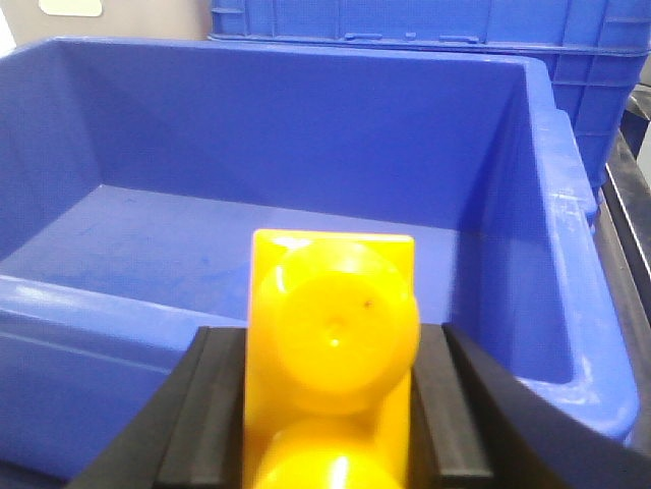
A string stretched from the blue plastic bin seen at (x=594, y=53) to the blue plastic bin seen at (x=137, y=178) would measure 47.6 cm.
